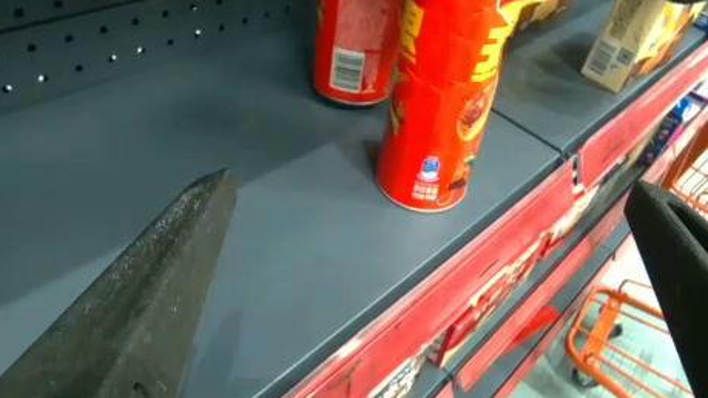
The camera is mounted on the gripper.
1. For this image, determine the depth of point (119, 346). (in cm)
About 7.6 centimeters.
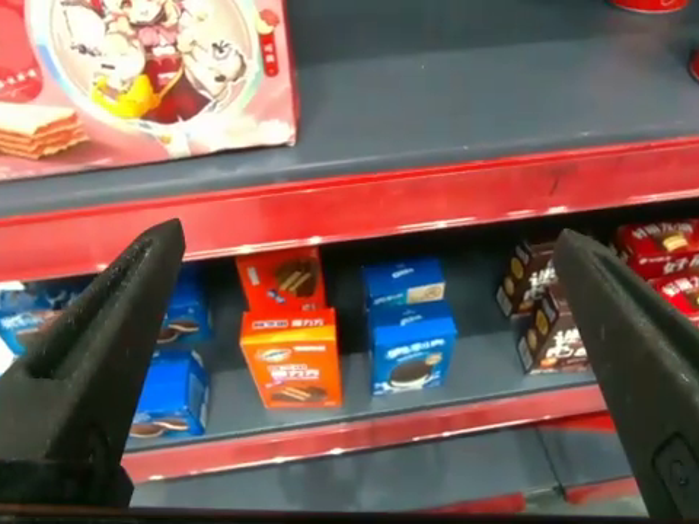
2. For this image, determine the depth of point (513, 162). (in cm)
About 29.6 centimeters.
